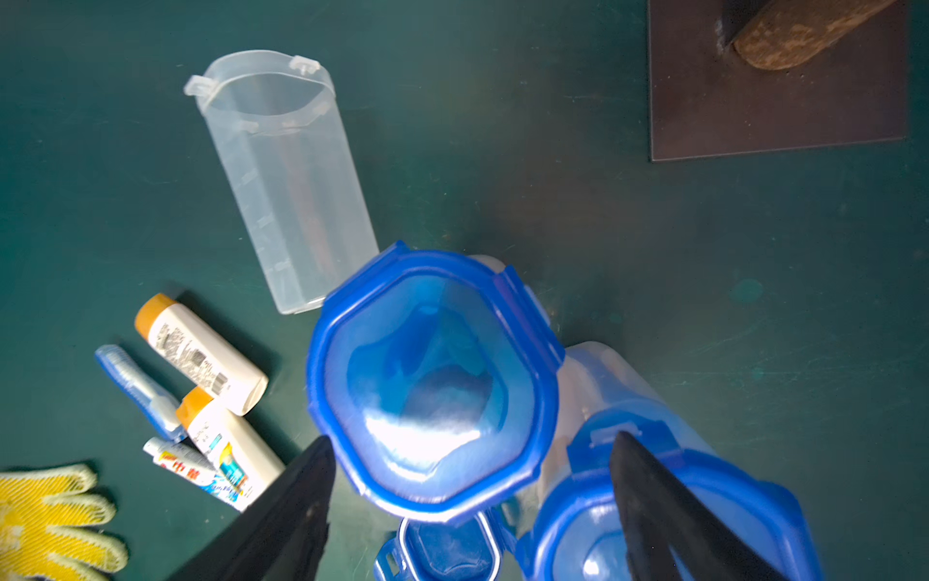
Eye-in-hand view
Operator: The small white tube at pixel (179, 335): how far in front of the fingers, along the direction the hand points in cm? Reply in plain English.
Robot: I'd say 15.2 cm.
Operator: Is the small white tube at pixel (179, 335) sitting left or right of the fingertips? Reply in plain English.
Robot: left
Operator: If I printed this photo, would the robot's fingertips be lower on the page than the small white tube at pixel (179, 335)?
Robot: Yes.
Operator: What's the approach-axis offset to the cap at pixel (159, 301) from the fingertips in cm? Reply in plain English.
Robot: About 16.9 cm, forward only.
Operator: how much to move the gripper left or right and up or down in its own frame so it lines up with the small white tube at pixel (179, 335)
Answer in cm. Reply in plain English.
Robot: Shift 23.7 cm left and 7.5 cm down.
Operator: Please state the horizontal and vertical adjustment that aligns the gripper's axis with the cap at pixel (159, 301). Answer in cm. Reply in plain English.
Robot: Move the gripper 25.9 cm left and 5.5 cm down.
